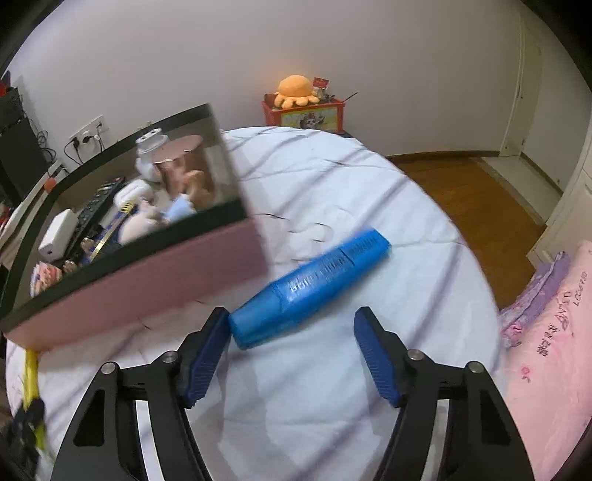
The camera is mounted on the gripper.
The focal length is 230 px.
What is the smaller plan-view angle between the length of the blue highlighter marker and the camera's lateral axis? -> 34 degrees
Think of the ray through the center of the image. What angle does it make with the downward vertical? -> 40 degrees
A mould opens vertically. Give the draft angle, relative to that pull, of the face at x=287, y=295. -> 86 degrees
